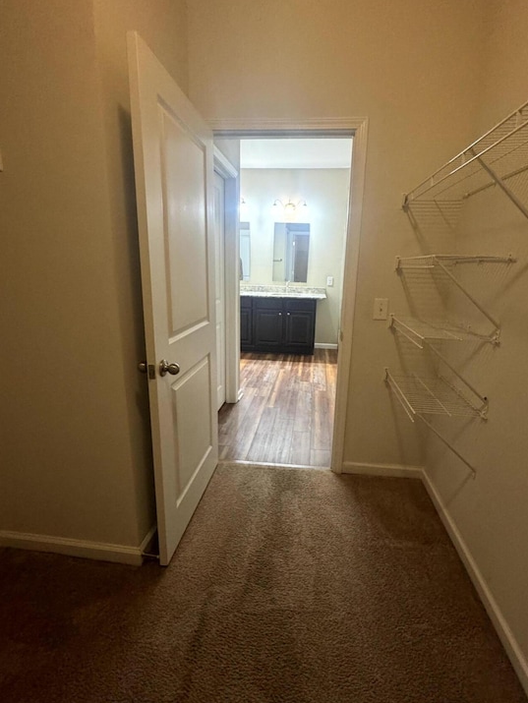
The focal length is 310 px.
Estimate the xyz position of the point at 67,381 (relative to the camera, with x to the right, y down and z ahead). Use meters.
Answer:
(-0.79, 0.12, 1.30)

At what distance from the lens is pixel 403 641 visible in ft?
3.75

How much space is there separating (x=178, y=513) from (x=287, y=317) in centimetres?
331

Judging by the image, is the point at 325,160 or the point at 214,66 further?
the point at 325,160

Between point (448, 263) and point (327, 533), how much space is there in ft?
5.21

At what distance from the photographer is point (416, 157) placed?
4.98 feet

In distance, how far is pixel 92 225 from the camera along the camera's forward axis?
3.63 ft

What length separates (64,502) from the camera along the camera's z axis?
1.46 m

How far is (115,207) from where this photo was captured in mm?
1114

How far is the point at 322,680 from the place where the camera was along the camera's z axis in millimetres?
1051

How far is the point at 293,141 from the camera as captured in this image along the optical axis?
3326mm

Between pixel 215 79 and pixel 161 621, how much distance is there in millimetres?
2508

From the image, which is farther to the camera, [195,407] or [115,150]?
[195,407]

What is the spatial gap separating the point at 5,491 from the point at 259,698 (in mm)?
1330

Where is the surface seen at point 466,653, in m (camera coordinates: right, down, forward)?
(0.73, 1.08, 1.10)

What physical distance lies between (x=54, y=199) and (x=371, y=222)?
4.73 feet

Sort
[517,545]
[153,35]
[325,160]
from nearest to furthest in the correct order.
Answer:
[517,545]
[153,35]
[325,160]

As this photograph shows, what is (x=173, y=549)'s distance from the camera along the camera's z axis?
1.47 m

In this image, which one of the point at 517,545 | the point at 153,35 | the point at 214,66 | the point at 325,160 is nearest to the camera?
the point at 517,545

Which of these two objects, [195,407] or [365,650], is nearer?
[365,650]

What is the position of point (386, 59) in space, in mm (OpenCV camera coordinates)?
(621, -1468, 1429)

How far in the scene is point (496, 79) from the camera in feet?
4.13

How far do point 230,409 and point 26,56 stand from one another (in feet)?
8.26
